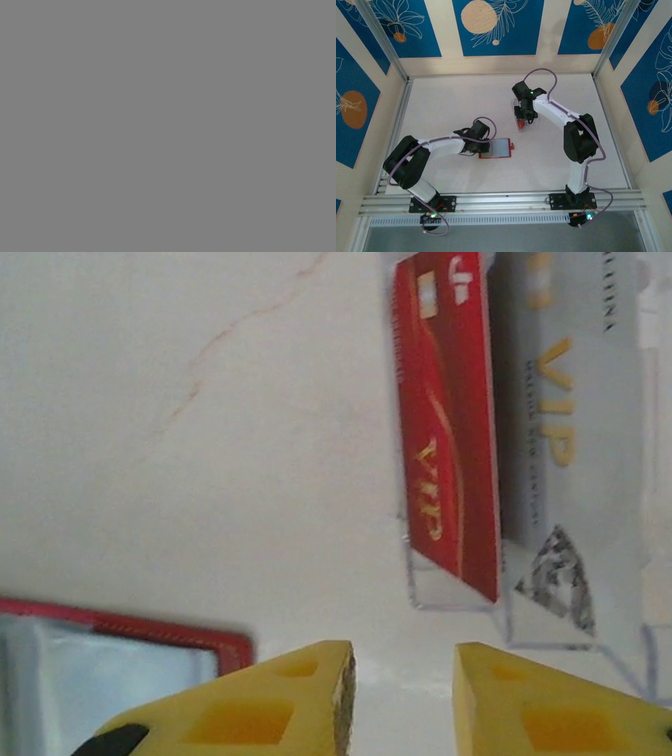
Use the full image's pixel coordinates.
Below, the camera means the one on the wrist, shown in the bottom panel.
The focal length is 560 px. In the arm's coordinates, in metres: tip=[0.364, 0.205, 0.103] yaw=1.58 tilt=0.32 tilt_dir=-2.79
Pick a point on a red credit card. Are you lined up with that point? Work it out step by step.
Red credit card: pixel (444, 413)
Where the gripper would land: (429, 547)
Error right in the image: about 0.004 m
Error up in the image: about 0.040 m
Image right, in the arm's axes = (cos(yaw), sin(yaw)) = (cos(1.58), sin(1.58)) = (-0.009, 1.000)
Image up, in the arm's axes = (-sin(yaw), cos(yaw)) = (-1.000, -0.009)
Move = error right * image right + error up * image up = 0.004 * (-0.009, 1.000) + 0.040 * (-1.000, -0.009) = (-0.040, 0.004) m
Target = tip + move = (0.364, 0.205) + (-0.040, 0.004) = (0.324, 0.209) m
Length of the move = sqrt((-0.040)^2 + 0.004^2) = 0.040 m
Lined up (within 0.02 m)? 0.040 >= 0.02, so no
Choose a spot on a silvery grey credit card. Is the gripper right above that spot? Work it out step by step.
Silvery grey credit card: pixel (568, 413)
Where the gripper would land: (429, 547)
Error right in the image: about 0.031 m
Error up in the image: about 0.042 m
Image right, in the arm's axes = (cos(yaw), sin(yaw)) = (cos(1.58), sin(1.58)) = (-0.009, 1.000)
Image up, in the arm's axes = (-sin(yaw), cos(yaw)) = (-1.000, -0.009)
Move = error right * image right + error up * image up = 0.031 * (-0.009, 1.000) + 0.042 * (-1.000, -0.009) = (-0.042, 0.031) m
Target = tip + move = (0.364, 0.205) + (-0.042, 0.031) = (0.322, 0.236) m
Length of the move = sqrt((-0.042)^2 + 0.031^2) = 0.052 m
Lined up (within 0.02 m)? 0.052 >= 0.02, so no
